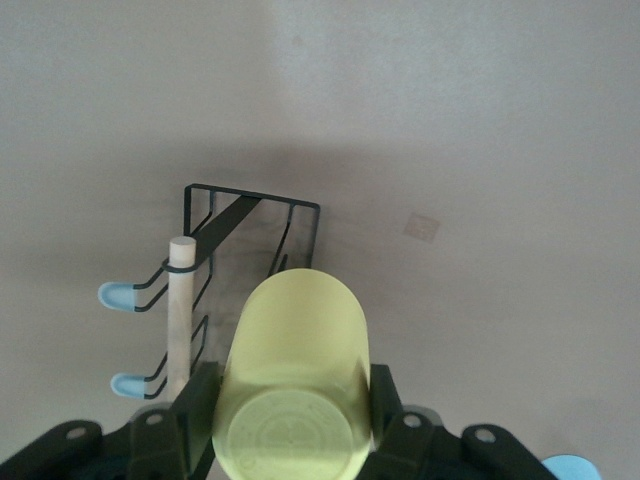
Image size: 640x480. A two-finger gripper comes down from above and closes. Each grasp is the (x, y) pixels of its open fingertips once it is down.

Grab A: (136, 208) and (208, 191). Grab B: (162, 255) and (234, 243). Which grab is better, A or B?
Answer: B

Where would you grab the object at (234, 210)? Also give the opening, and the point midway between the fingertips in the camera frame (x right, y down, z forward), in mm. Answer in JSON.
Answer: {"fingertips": [[166, 292], [229, 281]], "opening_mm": 43, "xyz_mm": [-80, 29, 246]}

